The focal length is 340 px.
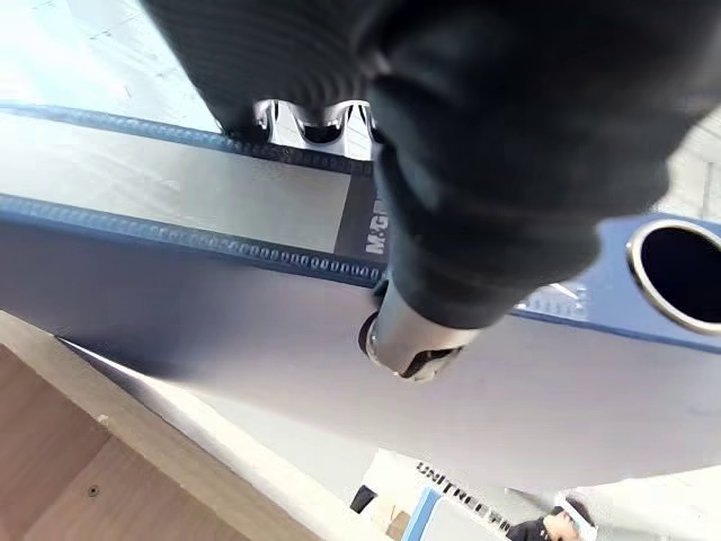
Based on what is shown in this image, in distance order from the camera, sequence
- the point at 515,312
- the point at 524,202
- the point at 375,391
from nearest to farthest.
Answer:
the point at 524,202 → the point at 515,312 → the point at 375,391

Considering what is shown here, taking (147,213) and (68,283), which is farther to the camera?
(68,283)

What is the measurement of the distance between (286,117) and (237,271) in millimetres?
70

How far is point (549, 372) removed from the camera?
100 millimetres

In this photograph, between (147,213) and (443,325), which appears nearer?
(443,325)

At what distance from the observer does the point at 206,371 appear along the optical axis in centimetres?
19.0

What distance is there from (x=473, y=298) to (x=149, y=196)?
87mm

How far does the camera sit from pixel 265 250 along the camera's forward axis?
92mm

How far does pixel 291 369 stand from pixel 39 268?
97mm

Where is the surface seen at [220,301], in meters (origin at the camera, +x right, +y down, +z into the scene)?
(-0.051, 0.007, 0.114)

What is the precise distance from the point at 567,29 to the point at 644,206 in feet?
0.089

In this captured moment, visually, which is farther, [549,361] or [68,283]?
[68,283]

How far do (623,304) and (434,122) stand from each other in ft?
0.228

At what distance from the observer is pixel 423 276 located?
5.7cm

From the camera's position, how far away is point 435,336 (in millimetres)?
71

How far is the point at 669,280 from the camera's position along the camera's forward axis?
93 millimetres

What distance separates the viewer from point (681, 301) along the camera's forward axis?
0.096m

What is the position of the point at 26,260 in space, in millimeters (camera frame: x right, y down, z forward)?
(-106, -6, 104)

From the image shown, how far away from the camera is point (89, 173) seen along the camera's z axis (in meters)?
0.092

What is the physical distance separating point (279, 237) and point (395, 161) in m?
0.049

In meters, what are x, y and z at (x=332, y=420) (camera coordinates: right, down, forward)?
(-0.024, 0.088, 0.213)

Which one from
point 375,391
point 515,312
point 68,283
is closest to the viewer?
point 515,312

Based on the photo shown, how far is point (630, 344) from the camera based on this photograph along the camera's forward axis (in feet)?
0.269
